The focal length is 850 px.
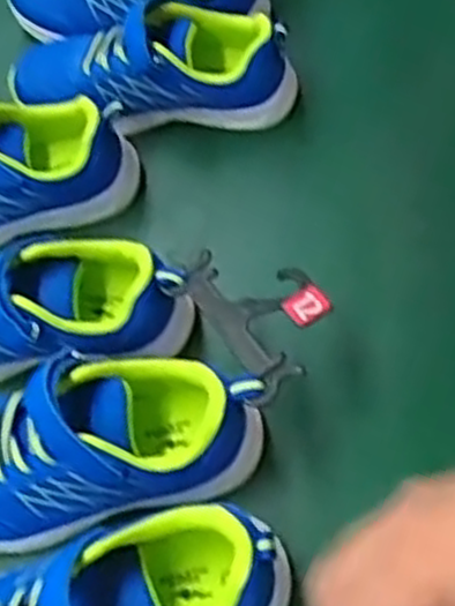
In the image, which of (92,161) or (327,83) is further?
(327,83)

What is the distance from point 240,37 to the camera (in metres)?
0.609

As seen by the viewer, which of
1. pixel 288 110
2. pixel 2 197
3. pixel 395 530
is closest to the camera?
pixel 395 530

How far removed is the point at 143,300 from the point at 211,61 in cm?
22.5

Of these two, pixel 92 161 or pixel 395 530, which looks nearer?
pixel 395 530

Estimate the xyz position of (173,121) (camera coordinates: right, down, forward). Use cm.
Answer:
(-4.0, -13.4, 62.4)

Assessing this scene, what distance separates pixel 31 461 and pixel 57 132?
0.237 m

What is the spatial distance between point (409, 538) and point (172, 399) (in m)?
0.220

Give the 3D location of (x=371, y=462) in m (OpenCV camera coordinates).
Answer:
(0.088, 0.096, 0.525)

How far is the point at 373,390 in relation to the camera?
552 millimetres

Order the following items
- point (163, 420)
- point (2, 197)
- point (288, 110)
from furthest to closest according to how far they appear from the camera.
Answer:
point (288, 110) → point (2, 197) → point (163, 420)

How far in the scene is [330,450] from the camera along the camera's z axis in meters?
0.527

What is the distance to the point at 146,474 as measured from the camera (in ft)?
1.515

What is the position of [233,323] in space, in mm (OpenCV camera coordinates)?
(4, 11, 477)

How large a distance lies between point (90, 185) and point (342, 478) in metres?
0.246

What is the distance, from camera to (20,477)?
470 millimetres

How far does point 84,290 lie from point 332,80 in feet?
0.854

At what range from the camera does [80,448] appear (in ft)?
1.482

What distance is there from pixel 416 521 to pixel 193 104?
0.361m

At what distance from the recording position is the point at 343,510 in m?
0.517

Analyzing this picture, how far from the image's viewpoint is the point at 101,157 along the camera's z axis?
21.98 inches

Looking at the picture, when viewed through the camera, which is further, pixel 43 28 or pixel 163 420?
pixel 43 28

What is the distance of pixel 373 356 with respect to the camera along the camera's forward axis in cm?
57.3
